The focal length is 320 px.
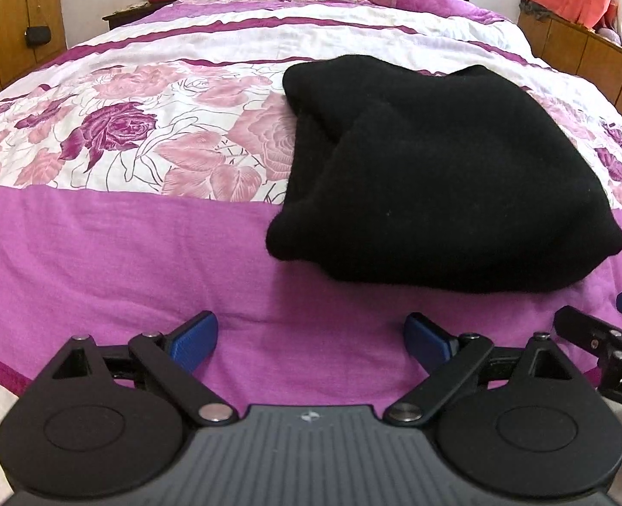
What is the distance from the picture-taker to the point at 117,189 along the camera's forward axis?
170mm

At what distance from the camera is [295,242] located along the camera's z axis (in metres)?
0.118

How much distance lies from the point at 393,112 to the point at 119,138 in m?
0.194

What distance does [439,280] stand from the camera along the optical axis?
0.147 metres

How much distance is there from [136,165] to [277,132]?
103mm

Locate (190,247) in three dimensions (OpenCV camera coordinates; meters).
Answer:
(-0.062, -0.002, 0.157)

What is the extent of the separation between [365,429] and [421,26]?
33.49 inches

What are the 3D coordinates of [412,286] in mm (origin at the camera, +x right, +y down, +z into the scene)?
(51, 17, 156)

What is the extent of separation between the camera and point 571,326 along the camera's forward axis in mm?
128

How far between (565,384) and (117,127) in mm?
297

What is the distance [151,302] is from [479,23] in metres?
1.143

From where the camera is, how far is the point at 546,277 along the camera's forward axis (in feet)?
0.462

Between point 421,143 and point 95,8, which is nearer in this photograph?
point 421,143

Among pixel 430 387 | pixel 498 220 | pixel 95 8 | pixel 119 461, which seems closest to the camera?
pixel 119 461

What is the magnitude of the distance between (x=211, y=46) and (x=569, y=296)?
0.504 m

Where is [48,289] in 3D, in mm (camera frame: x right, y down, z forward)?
(-140, 21, 129)

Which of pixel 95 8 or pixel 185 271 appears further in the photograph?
pixel 95 8

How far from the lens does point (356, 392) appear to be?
129mm

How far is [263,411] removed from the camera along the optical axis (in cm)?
6.2

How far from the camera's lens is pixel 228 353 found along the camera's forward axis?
13.5cm

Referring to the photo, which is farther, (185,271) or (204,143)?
(204,143)

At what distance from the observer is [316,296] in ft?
0.498

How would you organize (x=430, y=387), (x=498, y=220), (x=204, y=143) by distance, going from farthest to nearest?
(x=204, y=143)
(x=498, y=220)
(x=430, y=387)
